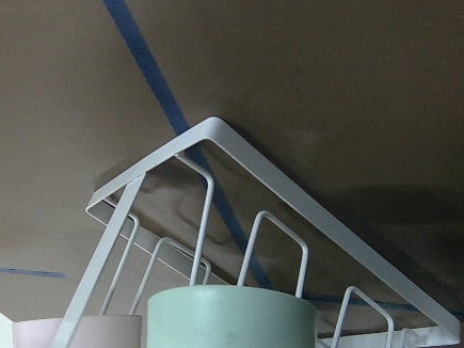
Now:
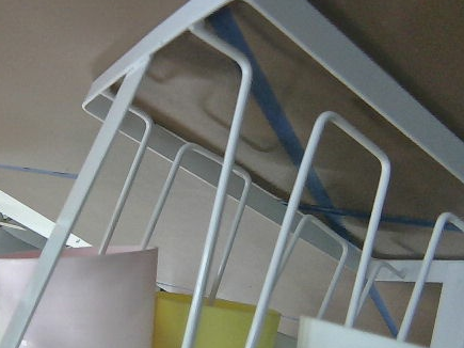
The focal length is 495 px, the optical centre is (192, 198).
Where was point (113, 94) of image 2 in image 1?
[113, 200]
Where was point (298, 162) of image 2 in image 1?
[244, 251]
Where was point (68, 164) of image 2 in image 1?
[54, 263]
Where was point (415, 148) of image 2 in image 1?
[325, 238]
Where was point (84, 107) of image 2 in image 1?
[87, 210]
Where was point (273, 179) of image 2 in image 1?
[226, 267]
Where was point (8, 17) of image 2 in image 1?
[38, 145]
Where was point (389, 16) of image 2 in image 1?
[296, 152]
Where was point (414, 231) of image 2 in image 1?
[335, 308]
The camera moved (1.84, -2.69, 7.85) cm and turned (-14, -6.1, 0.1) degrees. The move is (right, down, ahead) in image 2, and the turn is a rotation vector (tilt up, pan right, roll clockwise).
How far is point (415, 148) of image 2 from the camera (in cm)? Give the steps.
In image 1: (325, 238)
Lens distortion: small
Corrected for the turn = (325, 238) rotated by (14, 6.1, -0.1) degrees = (385, 115)
Disparity in y = 115 - 148 = -33 px
Pixels from centre = 115 - 198 = -83 px
Depth = (focal length * move down - pixels from centre * move ahead) / disparity = (495 * (-2.69) - (-83) * 7.85) / (-33) = (-1331.55 - (-651.55)) / (-33) = -680 / (-33) = 20.6 cm
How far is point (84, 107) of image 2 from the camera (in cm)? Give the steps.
In image 1: (87, 210)
Lens distortion: small
Corrected for the turn = (87, 210) rotated by (14, 6.1, -0.1) degrees = (139, 88)
Disparity in x = 139 - 84 = 55 px
Pixels from centre = 139 - 192 = -53 px
Depth = (focal length * move right - pixels from centre * move ahead) / disparity = (495 * 1.84 - (-53) * 7.85) / 55 = (910.8 - (-416.05)) / 55 = 1326.85 / 55 = 24.1 cm
